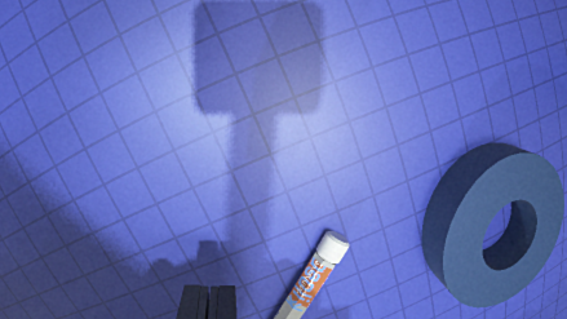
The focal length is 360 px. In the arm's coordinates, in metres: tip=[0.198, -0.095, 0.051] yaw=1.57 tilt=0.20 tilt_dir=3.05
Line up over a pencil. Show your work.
Pencil: at (295, 304)
Going straight down, the gripper lands at: (216, 262)
Gap right in the image ~ 0.031 m
Gap up in the image ~ -0.014 m
Image right, in the arm's axes = (cos(yaw), sin(yaw)) = (cos(1.57), sin(1.57)) = (0.001, 1.000)
Image up, in the arm's axes = (-sin(yaw), cos(yaw)) = (-1.000, 0.001)
Move = gap right * image right + gap up * image up = 0.031 * (0.001, 1.000) + (-0.014) * (-1.000, 0.001) = (0.014, 0.031) m
Target = tip + move = (0.198, -0.095) + (0.014, 0.031) = (0.212, -0.064) m
Length of the move = sqrt(0.014**2 + 0.031**2) = 0.034 m
Lined up to begin with (within 0.02 m)? 0.034 >= 0.02, so no
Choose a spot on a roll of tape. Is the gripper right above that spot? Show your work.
Roll of tape: at (472, 212)
Going straight down, the gripper lands at: (216, 262)
Gap right in the image ~ 0.094 m
Gap up in the image ~ 0.027 m
Image right, in the arm's axes = (cos(yaw), sin(yaw)) = (cos(1.57), sin(1.57)) = (0.001, 1.000)
Image up, in the arm's axes = (-sin(yaw), cos(yaw)) = (-1.000, 0.001)
Move = gap right * image right + gap up * image up = 0.094 * (0.001, 1.000) + 0.027 * (-1.000, 0.001) = (-0.027, 0.094) m
Target = tip + move = (0.198, -0.095) + (-0.027, 0.094) = (0.171, -0.001) m
Length of the move = sqrt((-0.027)**2 + 0.094**2) = 0.098 m
Lined up (within 0.02 m)? 0.098 >= 0.02, so no
